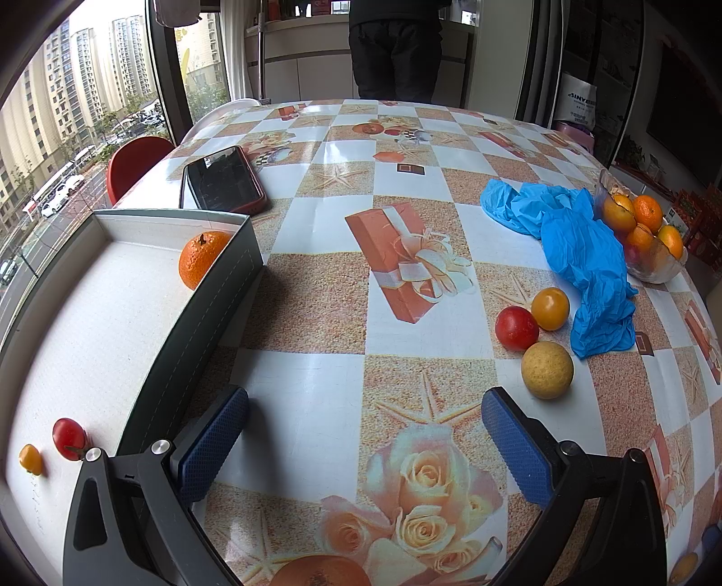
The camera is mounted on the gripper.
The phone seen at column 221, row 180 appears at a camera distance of 0.214 m.
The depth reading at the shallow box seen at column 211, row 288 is 0.111 m.
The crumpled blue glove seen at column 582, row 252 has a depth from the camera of 0.138 m.
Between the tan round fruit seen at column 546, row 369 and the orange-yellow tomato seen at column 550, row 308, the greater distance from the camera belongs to the orange-yellow tomato.
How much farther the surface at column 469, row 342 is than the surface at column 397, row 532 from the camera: 0.049 m.
